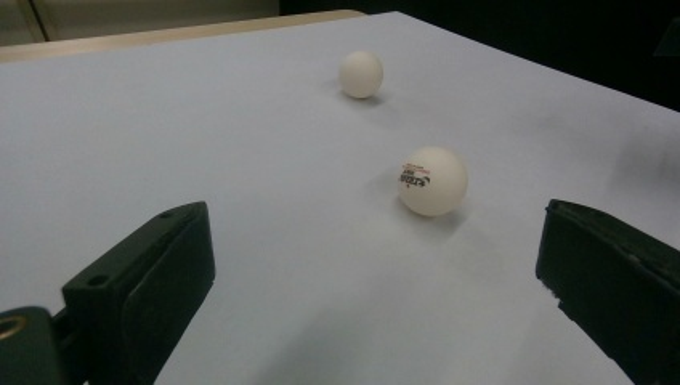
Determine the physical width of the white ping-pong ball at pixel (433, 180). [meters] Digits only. 0.037
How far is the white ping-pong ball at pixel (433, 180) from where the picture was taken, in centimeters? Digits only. 18.4
